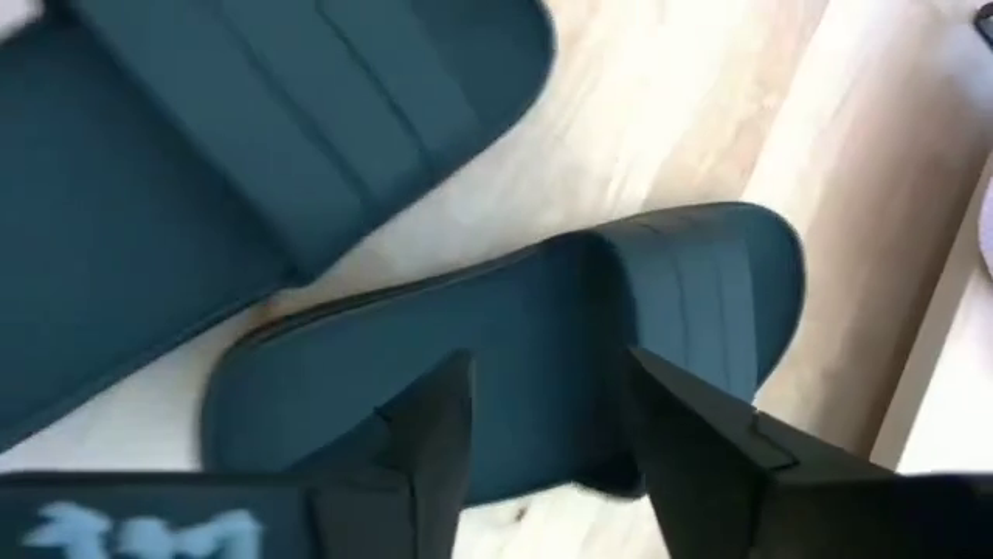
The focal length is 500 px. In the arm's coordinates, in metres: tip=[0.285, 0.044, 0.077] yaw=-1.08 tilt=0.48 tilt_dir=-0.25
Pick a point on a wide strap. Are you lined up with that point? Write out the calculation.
Wide strap: pixel (312, 95)
Going straight down, the gripper lands at: (464, 334)
Gap right in the picture ≈ -0.050 m
Gap up in the picture ≈ 0.066 m
Picture right, in the arm's axes = (cos(yaw), sin(yaw)) = (cos(-1.08), sin(-1.08)) = (0.471, -0.882)
Picture up, in the arm's axes = (-sin(yaw), cos(yaw)) = (0.882, 0.471)
Move = gap right × picture right + gap up × picture up = -0.050 × (0.471, -0.882) + 0.066 × (0.882, 0.471) = (0.035, 0.075) m
New position = tip + move = (0.285, 0.044) + (0.035, 0.075) = (0.320, 0.119) m
Distance to move = √(0.035² + 0.075²) = 0.083 m
Lined up (within 0.02 m)? 0.083 ≥ 0.02, so no
